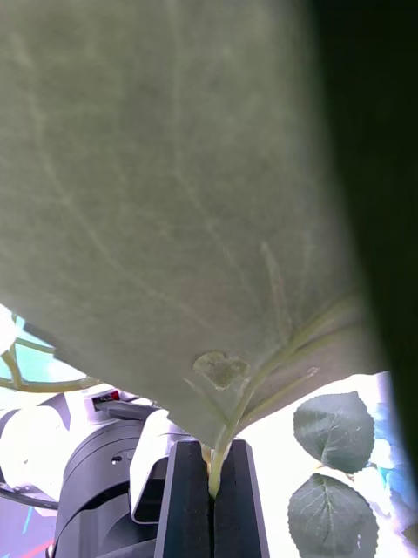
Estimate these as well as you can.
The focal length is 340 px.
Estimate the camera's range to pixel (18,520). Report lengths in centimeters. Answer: approx. 155.8 centimeters
